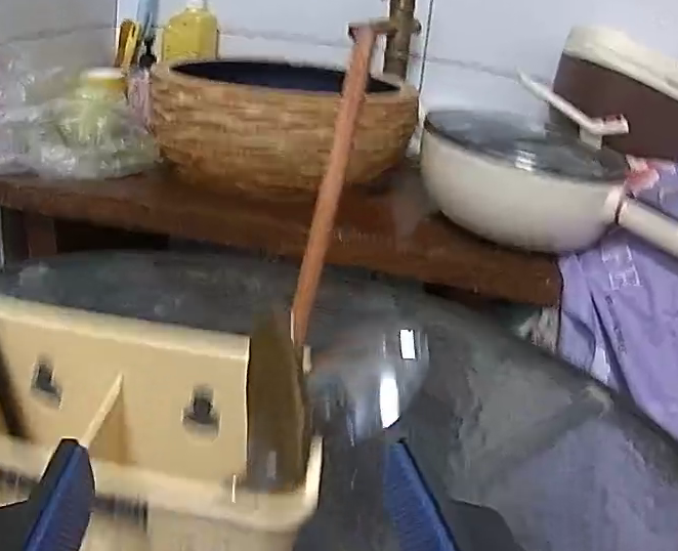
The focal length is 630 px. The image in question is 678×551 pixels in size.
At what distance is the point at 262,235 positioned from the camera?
741mm

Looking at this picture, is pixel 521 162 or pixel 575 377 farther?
pixel 521 162

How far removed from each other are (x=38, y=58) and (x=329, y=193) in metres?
0.793

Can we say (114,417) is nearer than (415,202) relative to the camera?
Yes

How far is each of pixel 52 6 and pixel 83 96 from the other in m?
0.205

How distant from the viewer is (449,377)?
500mm

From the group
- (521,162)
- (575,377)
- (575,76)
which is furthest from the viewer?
(575,76)

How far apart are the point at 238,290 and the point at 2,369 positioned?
14.94 inches

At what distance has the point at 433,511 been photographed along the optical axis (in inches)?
3.79

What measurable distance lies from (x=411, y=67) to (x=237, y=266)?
0.643 meters

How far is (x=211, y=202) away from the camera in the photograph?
77.4cm

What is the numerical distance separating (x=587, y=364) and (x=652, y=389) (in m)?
0.092

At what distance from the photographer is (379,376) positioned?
19.28 inches

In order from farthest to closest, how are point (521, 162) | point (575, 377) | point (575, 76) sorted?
point (575, 76) > point (521, 162) > point (575, 377)

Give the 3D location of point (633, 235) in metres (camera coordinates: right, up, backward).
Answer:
(0.367, 0.050, -0.720)

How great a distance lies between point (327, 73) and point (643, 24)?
1.980 ft

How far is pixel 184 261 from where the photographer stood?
2.023ft

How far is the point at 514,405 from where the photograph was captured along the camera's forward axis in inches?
18.82

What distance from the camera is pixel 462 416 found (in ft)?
1.490

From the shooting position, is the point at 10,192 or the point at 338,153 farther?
the point at 10,192

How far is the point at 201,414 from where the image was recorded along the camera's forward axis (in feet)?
0.700

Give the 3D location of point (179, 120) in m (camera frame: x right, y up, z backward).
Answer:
(-0.200, 0.200, -0.771)

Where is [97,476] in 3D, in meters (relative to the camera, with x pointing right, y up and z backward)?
(-0.059, -0.050, -0.142)
